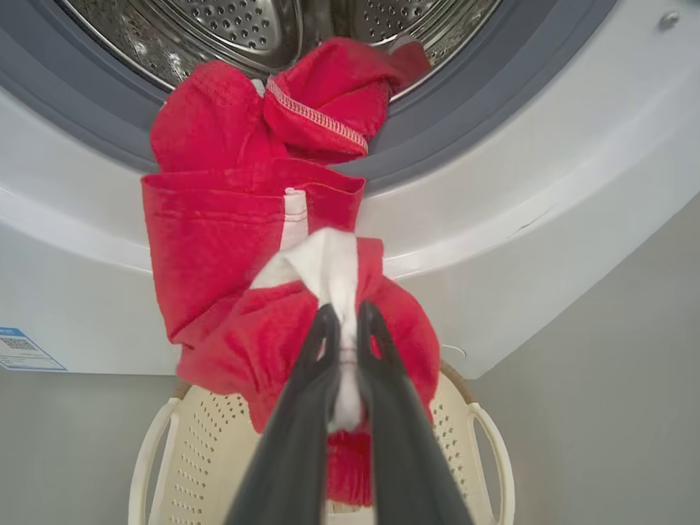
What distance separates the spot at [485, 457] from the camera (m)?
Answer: Roughly 0.347 metres.
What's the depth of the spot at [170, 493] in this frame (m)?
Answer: Roughly 0.294 metres.
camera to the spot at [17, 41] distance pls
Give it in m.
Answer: Roughly 0.161 metres.
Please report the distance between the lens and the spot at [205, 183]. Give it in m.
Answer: Roughly 0.183 metres.
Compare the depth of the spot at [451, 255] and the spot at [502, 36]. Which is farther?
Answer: The spot at [451, 255].
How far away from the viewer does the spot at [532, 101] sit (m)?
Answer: Roughly 0.186 metres.
